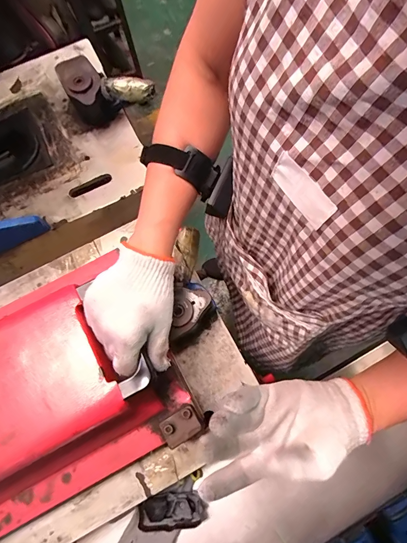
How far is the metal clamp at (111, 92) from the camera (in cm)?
59.3
